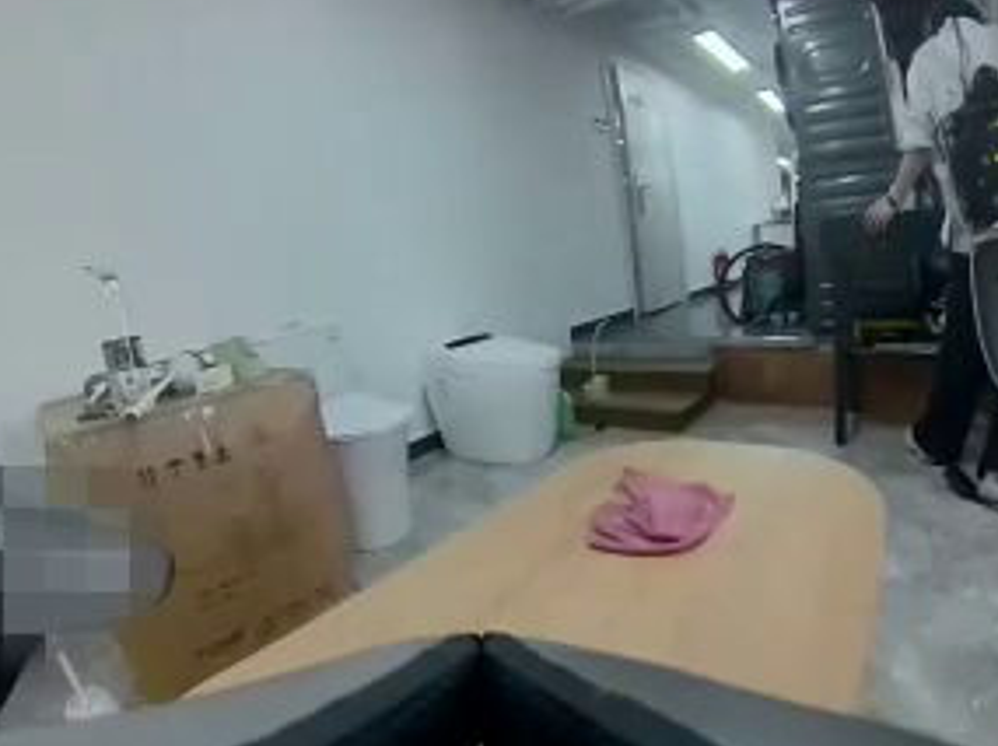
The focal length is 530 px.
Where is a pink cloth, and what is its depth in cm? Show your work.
Location: (656, 509)
Edges: (598, 508), (723, 524)
Apparent size = √((723 - 598)² + (524 - 508)²) = 126 px
Real size ≈ 15.8 cm
Depth = focal length · real size / apparent size = 530 · 15.8 / 126 = 66.5 cm
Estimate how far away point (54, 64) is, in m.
1.223
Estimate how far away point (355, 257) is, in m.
2.091
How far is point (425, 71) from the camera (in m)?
2.326
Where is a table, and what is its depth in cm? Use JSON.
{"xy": [712, 565], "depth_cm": 52.5}
